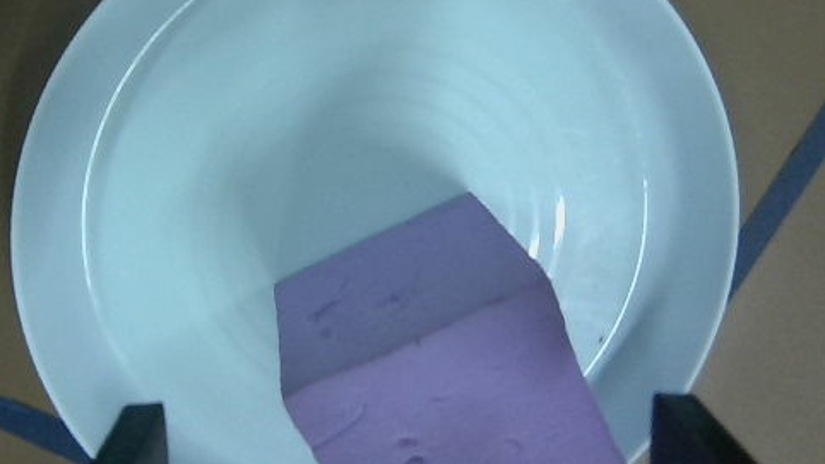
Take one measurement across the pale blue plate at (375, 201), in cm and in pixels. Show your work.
True size ~ 18.7 cm
Edge pixels: (17, 300), (718, 94)
Apparent size = sqrt((718 - 17)**2 + (300 - 94)**2) = 731 px
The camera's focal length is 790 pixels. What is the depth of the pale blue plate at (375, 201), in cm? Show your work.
Depth = focal length * true size / apparent size = 790 * 18.7 / 731 = 20.2 cm
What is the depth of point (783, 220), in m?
0.230
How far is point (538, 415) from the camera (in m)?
0.160
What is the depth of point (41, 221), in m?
0.197
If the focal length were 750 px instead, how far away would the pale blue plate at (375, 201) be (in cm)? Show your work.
Depth = focal length * true size / apparent size = 750 * 18.7 / 731 = 19.2 cm
